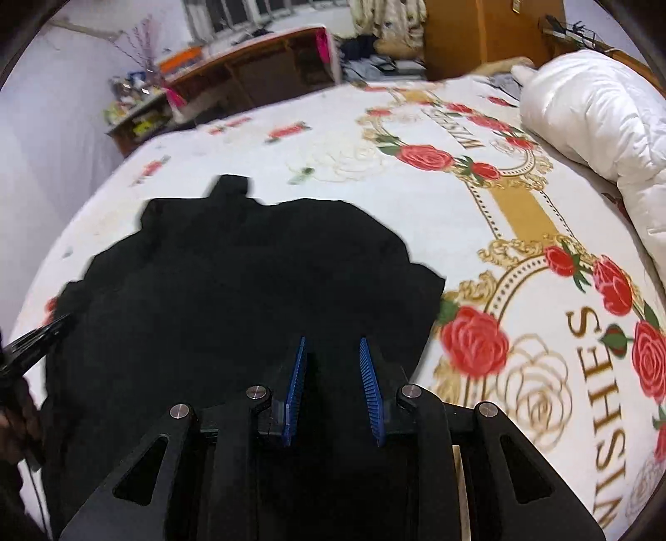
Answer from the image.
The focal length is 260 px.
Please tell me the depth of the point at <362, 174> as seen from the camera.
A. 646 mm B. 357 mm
B. 357 mm
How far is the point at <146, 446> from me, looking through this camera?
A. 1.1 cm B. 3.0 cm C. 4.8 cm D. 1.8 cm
C. 4.8 cm
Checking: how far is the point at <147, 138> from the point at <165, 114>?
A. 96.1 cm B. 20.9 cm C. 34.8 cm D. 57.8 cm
B. 20.9 cm
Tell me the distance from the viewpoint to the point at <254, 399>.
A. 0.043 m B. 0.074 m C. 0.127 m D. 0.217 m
B. 0.074 m
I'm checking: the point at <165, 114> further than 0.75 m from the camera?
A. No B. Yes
B. Yes
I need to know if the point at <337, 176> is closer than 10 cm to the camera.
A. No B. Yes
A. No
